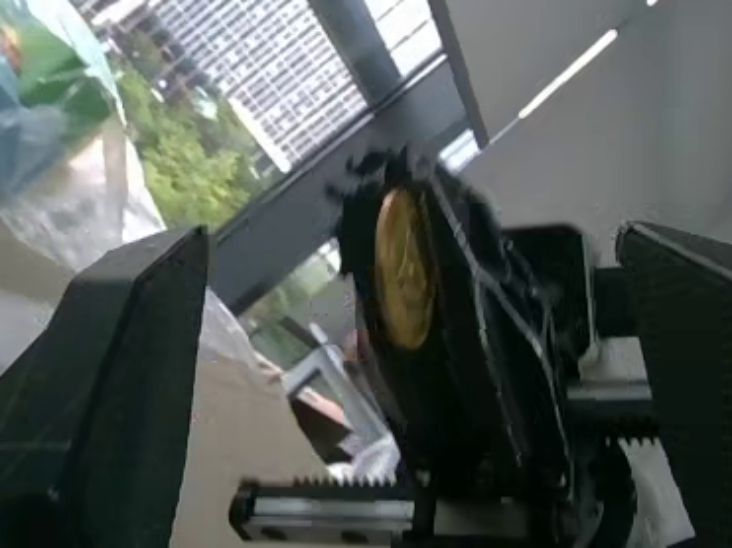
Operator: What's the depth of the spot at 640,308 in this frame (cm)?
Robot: 10.3
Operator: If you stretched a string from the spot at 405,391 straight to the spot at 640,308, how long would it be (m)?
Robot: 0.042
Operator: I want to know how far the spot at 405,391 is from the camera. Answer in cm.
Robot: 12.9
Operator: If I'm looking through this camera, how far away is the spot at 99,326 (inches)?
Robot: 2.8
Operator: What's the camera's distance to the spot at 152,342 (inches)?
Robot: 3.1
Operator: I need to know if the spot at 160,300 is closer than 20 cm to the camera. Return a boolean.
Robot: True
